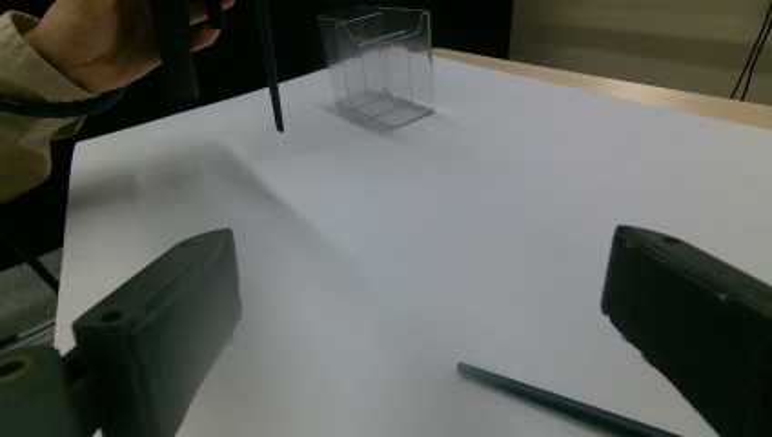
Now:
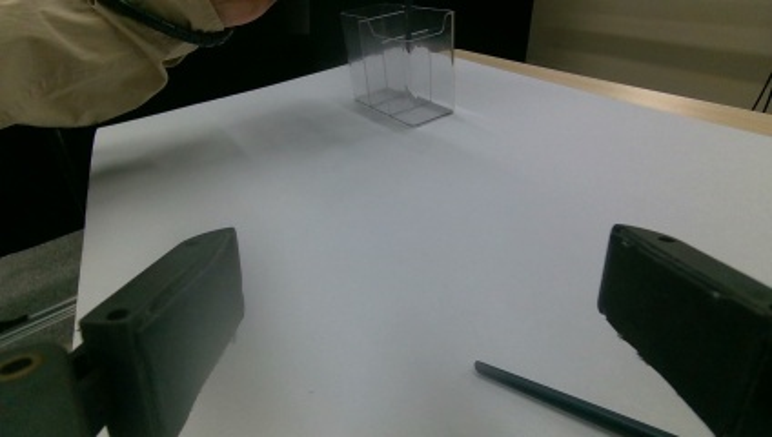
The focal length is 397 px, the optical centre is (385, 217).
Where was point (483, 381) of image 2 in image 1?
[466, 382]
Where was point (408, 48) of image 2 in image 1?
[386, 49]
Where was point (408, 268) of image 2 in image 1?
[393, 272]
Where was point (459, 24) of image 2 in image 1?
[436, 23]
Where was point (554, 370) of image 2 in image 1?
[541, 369]
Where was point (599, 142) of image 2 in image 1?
[581, 136]
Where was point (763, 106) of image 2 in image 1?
[742, 94]
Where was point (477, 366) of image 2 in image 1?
[461, 368]
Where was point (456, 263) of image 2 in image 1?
[441, 264]
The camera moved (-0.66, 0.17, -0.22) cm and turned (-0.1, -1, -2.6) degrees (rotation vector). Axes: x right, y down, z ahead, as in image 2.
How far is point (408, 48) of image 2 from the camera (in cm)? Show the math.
Match in image 1: (386, 49)
Lens distortion: small
Without the rotation = (386, 49) rotated by (0.1, 1, 2.6) degrees = (401, 48)
Parallax in x = 401 - 408 = -7 px, too small to triangulate
Depth: about 36.4 cm
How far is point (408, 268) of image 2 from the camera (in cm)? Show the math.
Match in image 1: (393, 272)
Lens distortion: small
Without the rotation = (393, 272) rotated by (0.1, 1, 2.6) degrees = (397, 272)
Parallax in x = 397 - 408 = -11 px
Pixels from centre = 397 - 385 = 12 px
Depth = (focal length * move right - pixels from centre * move ahead) / parallax = (397 * (-0.66) - 12 * (-0.22)) / (-11) = (-262.02 - (-2.64)) / (-11) = -259.38 / (-11) = 23.6 cm
